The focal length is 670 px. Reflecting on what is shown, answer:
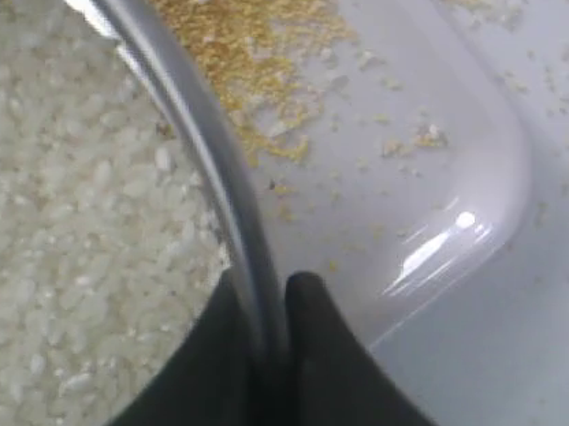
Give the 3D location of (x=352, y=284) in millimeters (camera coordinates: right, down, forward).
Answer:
(21, 22, 206)

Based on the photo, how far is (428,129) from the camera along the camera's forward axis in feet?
0.65

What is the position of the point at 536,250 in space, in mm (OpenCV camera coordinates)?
(76, 11, 206)

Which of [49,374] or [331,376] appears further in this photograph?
[49,374]

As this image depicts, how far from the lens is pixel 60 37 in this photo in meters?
0.14

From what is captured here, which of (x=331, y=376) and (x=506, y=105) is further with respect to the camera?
(x=506, y=105)

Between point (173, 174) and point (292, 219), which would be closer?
point (173, 174)

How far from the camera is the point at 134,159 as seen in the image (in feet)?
0.48

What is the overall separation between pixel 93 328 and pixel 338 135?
8.9 cm

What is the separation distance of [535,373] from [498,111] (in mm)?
83

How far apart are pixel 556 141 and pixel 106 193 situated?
13.2 cm

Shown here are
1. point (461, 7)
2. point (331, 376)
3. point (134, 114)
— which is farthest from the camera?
point (461, 7)

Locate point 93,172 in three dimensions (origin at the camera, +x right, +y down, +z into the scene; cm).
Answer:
(-4.1, -0.9, 14.6)

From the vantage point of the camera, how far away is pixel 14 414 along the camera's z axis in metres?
0.15

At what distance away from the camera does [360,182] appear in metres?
0.20

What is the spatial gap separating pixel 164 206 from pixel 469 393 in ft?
0.40

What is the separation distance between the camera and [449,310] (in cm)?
21.0

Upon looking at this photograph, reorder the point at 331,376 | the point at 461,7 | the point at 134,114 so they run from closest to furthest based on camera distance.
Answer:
the point at 331,376 < the point at 134,114 < the point at 461,7

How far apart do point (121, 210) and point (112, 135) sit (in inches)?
0.65

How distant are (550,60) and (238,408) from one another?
6.11 inches

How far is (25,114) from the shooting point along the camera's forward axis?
0.14 m

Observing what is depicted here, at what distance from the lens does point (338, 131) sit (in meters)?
0.20

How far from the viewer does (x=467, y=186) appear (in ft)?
0.66
